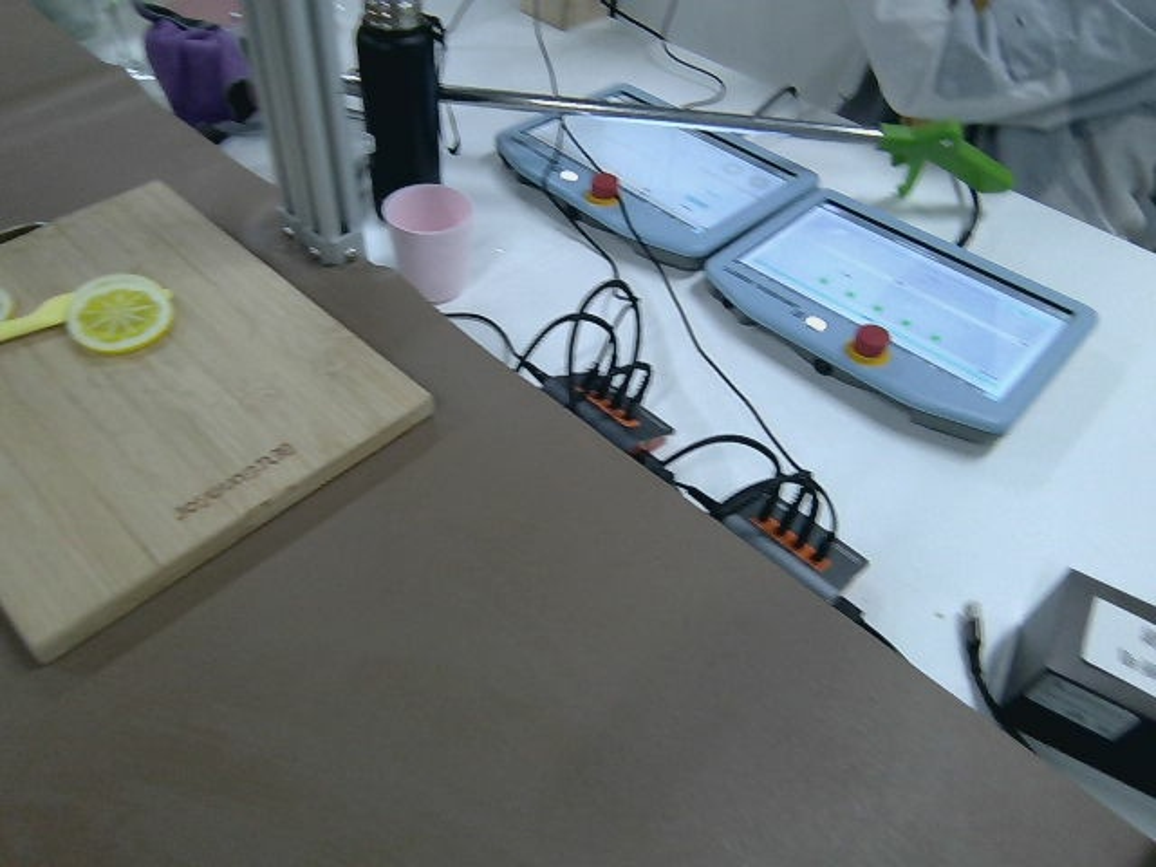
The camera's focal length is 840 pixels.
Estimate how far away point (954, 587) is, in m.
0.58
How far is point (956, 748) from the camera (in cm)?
39.7
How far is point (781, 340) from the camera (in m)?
0.75
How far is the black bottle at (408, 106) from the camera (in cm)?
73.4
